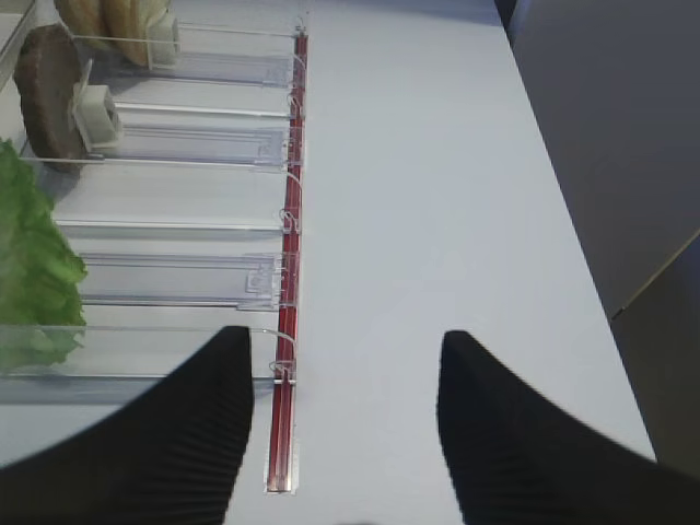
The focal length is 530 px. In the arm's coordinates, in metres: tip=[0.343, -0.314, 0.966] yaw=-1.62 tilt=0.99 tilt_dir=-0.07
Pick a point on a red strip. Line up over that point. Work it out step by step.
Red strip: pixel (282, 401)
Spot straight below the gripper: (336, 500)
Gap right in the picture ≈ -0.030 m
Gap up in the picture ≈ 0.048 m
Picture right, in the arm's axes = (cos(yaw), sin(yaw)) = (cos(-1.62), sin(-1.62)) = (-0.049, -0.999)
Picture up, in the arm's axes = (-sin(yaw), cos(yaw)) = (0.999, -0.049)
Move = gap right * picture right + gap up * picture up = -0.030 * (-0.049, -0.999) + 0.048 * (0.999, -0.049) = (0.049, 0.028) m
New position = tip + move = (0.343, -0.314) + (0.049, 0.028) = (0.392, -0.286) m
Distance to move = sqrt(0.049^2 + 0.028^2) = 0.056 m
Already lined up (within 0.02 m)? 0.056 >= 0.02, so no
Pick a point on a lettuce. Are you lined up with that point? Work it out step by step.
Lettuce: pixel (42, 272)
Spot straight below the gripper: (336, 500)
Gap right in the picture ≈ -0.139 m
Gap up in the picture ≈ 0.083 m
Picture right, in the arm's axes = (cos(yaw), sin(yaw)) = (cos(-1.62), sin(-1.62)) = (-0.049, -0.999)
Picture up, in the arm's axes = (-sin(yaw), cos(yaw)) = (0.999, -0.049)
Move = gap right * picture right + gap up * picture up = -0.139 * (-0.049, -0.999) + 0.083 * (0.999, -0.049) = (0.090, 0.135) m
New position = tip + move = (0.343, -0.314) + (0.090, 0.135) = (0.433, -0.179) m
Distance to move = sqrt(0.090^2 + 0.135^2) = 0.162 m
Lined up (within 0.02 m)? 0.162 >= 0.02, so no
